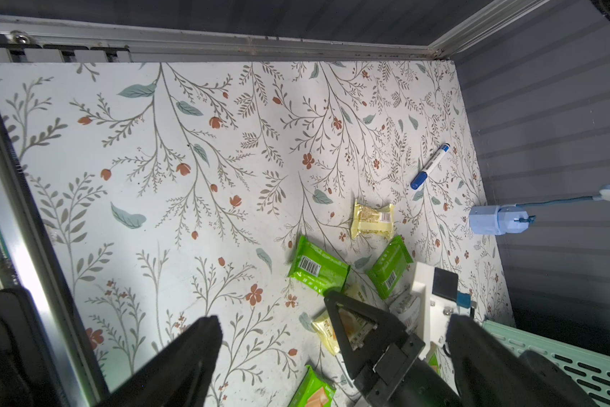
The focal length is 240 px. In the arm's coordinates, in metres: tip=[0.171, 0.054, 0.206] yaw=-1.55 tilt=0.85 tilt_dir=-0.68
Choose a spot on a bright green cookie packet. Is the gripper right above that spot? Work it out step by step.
Bright green cookie packet: pixel (315, 392)
Spot straight below the gripper: (219, 266)
Offset right in the picture: about 0.109 m
Offset up in the picture: about -0.140 m
Picture right, in the arm's axes = (cos(yaw), sin(yaw)) = (cos(-1.55), sin(-1.55)) = (0.021, -1.000)
Picture up, in the arm's axes = (-sin(yaw), cos(yaw)) = (1.000, 0.021)
Move = offset right * picture right + offset up * picture up = 0.109 * (0.021, -1.000) + (-0.140) * (1.000, 0.021) = (-0.138, -0.112) m
New position = tip + move = (0.171, 0.054) + (-0.138, -0.112) = (0.033, -0.058) m
Length of the move = sqrt((-0.138)^2 + (-0.112)^2) = 0.178 m
Lined up (within 0.02 m)? 0.178 >= 0.02, so no
